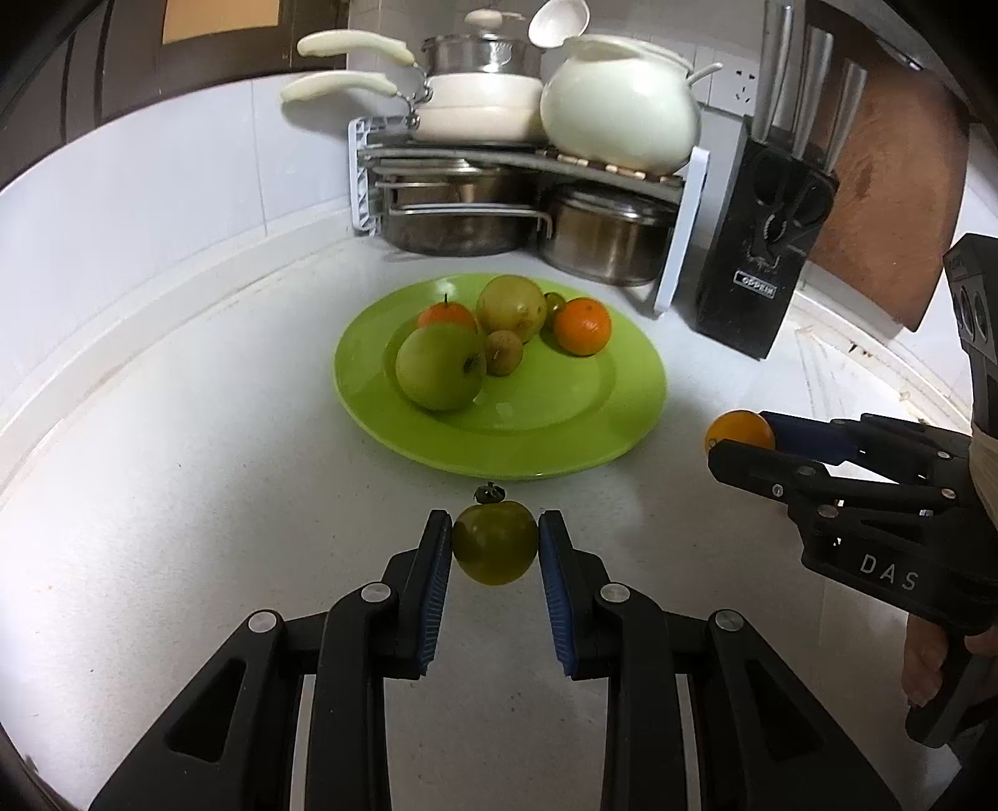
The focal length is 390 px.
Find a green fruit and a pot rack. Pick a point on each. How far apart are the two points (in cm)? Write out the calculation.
Green fruit: at (441, 362), depth ≈ 19.4 cm
Pot rack: at (680, 189), depth ≈ 24.8 cm
Gap across the image ≈ 24.2 cm
Depth gap = 24.8 - 19.4 = 5.4 cm
Distance = sqrt(gap across the image^2 + depth gap^2) = sqrt(24.2^2 + 5.4^2) = 24.8 cm
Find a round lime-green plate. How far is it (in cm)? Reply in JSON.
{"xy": [562, 412], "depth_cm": 22.7}
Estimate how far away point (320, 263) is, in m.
0.39
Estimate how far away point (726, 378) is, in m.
0.28
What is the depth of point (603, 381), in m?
0.25
